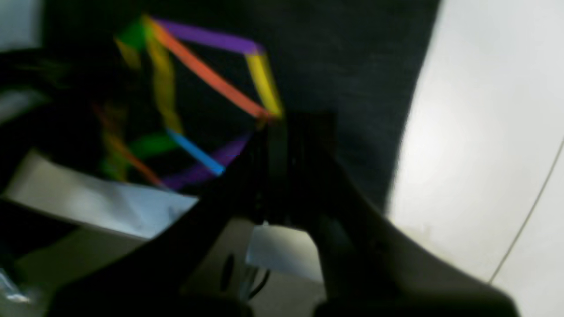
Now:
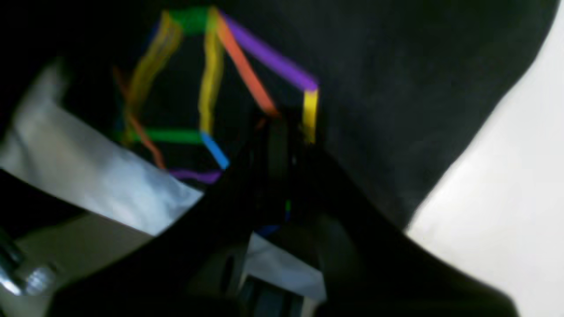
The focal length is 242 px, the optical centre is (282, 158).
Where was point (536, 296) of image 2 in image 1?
[434, 219]
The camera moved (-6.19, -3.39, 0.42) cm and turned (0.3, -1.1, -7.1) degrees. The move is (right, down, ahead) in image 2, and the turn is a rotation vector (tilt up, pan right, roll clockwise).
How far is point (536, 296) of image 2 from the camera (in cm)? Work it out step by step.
In image 1: (434, 219)
Lens distortion: too large to triangulate
Estimated depth ≈ 14.1 cm
